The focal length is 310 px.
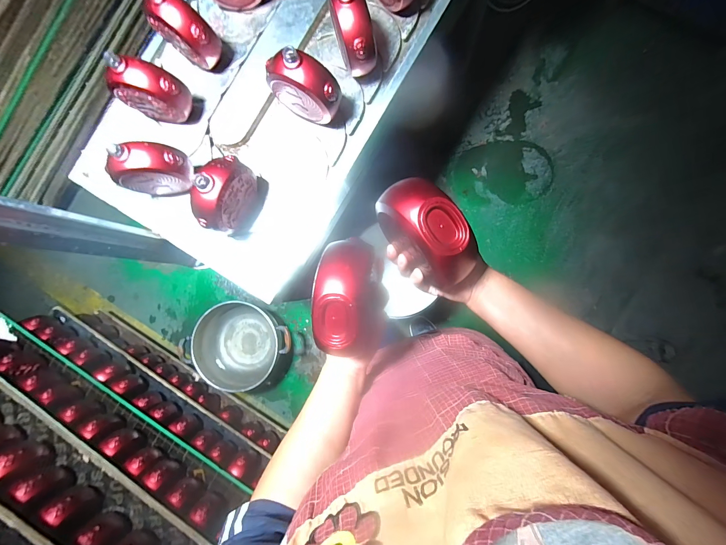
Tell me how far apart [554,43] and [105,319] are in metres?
2.02

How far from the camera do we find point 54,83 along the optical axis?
3.564ft

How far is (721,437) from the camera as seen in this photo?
178 mm

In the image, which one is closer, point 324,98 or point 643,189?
point 324,98

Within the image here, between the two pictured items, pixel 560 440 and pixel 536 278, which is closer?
pixel 560 440

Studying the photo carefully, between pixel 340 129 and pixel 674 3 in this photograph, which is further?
pixel 674 3

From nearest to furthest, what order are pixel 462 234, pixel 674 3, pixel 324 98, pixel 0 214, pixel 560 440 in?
pixel 560 440, pixel 462 234, pixel 0 214, pixel 324 98, pixel 674 3

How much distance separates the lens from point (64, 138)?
118.4 cm

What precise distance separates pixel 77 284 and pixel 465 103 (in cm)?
175.1

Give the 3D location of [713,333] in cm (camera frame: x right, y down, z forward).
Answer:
(135.2, 23.7, 119.0)

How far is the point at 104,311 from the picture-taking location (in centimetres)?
128.0

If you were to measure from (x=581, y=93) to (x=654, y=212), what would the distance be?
0.54 metres

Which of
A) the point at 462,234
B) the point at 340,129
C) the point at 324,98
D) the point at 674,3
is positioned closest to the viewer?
the point at 462,234

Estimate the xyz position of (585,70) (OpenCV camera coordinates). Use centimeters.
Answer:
(82.4, -74.9, 114.3)

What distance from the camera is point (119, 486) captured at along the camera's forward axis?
0.69m

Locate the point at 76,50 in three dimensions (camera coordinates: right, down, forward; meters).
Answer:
(-1.022, -0.790, 1.100)

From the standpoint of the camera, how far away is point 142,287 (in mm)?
1322

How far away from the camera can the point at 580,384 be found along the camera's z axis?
0.31 meters

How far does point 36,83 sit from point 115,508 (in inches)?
53.03

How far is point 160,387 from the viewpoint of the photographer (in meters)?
1.03

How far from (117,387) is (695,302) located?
202.5 centimetres

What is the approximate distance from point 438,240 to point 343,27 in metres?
0.45

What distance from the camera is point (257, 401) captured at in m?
1.27
